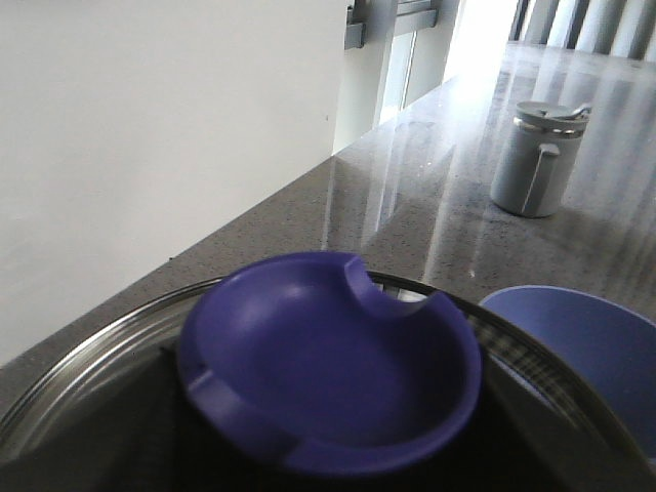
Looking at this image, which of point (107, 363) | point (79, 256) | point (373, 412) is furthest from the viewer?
point (79, 256)

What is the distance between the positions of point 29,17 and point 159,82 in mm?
110

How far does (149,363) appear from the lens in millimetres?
95

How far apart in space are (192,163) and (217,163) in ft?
0.129

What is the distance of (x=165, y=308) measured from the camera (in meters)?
0.191

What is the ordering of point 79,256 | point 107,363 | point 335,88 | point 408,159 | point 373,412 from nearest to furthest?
point 373,412, point 107,363, point 79,256, point 335,88, point 408,159

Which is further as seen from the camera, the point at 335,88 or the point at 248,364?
the point at 335,88

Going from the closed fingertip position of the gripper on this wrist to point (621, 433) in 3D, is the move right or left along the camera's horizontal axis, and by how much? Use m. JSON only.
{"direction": "right", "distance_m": 0.046}

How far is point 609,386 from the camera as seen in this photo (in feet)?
1.205

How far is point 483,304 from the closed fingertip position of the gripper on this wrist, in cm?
26.3

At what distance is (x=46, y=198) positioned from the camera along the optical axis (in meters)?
0.332

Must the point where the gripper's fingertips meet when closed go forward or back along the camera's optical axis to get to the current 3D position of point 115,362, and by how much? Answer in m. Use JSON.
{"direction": "forward", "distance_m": 0.063}

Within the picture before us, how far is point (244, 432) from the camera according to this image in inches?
3.05

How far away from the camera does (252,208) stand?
0.569 metres

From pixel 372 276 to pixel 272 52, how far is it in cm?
38.7

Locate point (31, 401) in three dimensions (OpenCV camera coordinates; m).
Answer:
(-0.095, 0.056, 0.163)

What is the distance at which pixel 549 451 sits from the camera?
0.080 meters

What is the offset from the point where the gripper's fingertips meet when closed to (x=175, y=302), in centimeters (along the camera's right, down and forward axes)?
(-5.8, -0.4, 7.6)

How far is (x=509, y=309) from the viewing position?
0.375 meters

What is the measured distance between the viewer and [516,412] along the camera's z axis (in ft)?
0.290

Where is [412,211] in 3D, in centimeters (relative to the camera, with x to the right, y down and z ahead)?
(10.1, -1.7, 60.9)

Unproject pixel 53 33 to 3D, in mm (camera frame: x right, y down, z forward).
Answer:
(-163, -114, 303)

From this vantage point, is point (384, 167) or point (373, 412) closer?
point (373, 412)

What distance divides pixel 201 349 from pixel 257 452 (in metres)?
0.022

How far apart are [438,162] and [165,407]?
71.0cm

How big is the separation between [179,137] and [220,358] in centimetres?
36.6

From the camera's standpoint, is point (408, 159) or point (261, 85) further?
point (408, 159)
